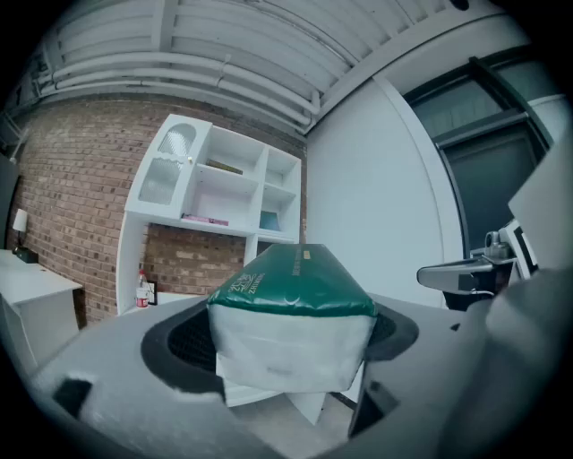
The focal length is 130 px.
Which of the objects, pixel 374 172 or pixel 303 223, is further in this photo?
pixel 303 223

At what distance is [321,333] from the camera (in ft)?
0.20

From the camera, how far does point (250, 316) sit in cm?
6.4

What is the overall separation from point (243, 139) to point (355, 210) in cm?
94.5

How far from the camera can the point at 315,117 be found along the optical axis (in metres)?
1.31

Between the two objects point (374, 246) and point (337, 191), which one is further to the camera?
point (337, 191)

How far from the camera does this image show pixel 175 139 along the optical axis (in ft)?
1.84

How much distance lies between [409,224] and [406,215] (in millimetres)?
57

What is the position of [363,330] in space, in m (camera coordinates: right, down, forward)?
(0.045, 0.059, 0.062)

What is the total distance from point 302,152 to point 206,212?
1.30m

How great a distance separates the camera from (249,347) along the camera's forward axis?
0.205 ft

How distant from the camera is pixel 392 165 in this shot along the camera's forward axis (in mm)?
709

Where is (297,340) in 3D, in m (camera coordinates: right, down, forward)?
(0.006, 0.060, 0.061)

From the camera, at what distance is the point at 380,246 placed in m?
0.73

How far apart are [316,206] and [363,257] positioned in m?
0.66

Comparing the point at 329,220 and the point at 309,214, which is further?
the point at 309,214

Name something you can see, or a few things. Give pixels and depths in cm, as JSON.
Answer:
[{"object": "pack", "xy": [291, 323], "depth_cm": 6.2}]

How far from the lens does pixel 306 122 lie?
122.7cm
